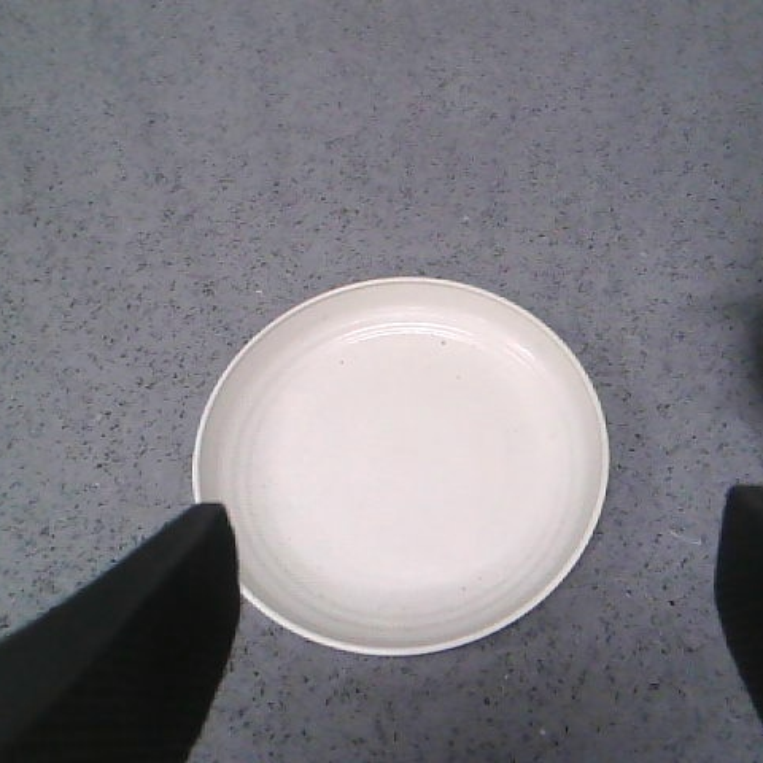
(1) From the camera's view, does the gripper sit left or right of the white plate at (x=401, y=452)?
Solution: right
(2) do the fingertips overshoot the white plate at (x=401, y=452) when the gripper goes 10 cm forward? True or false?
Solution: false
